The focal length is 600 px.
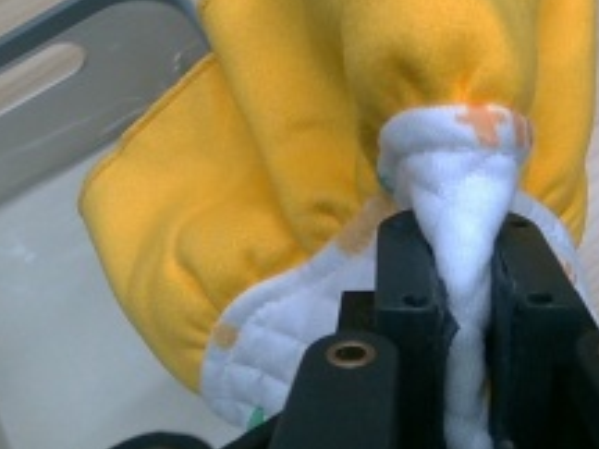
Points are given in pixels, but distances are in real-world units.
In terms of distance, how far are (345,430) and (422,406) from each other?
2.3cm

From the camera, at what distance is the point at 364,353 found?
0.073 metres

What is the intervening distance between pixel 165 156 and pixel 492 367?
0.129 metres

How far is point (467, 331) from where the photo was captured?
8.5 cm

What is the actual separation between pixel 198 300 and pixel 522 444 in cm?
10.6

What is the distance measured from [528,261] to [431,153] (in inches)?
0.84

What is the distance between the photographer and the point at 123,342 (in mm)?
319

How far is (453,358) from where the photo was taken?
0.276ft

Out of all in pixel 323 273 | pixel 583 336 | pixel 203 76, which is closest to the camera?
pixel 583 336

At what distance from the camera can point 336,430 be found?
6.1cm

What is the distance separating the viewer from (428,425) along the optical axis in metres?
0.080

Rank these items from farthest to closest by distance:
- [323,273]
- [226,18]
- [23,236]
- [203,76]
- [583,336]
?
[23,236] → [203,76] → [226,18] → [323,273] → [583,336]

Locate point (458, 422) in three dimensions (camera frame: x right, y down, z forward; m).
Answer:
(0.023, 0.028, 0.084)

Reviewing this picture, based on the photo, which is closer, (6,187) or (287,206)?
(287,206)

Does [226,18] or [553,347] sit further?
[226,18]

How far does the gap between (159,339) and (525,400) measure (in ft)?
0.405

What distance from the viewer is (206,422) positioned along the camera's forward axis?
0.964 ft

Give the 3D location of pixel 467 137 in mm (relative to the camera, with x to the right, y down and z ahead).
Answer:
(25, -13, 86)

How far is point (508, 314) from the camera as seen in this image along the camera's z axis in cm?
7.7

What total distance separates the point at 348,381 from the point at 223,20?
0.365 feet

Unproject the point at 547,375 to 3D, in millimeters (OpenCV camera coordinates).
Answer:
(32, 20, 74)

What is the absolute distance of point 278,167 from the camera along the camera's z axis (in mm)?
143

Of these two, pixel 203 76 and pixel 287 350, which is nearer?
pixel 287 350
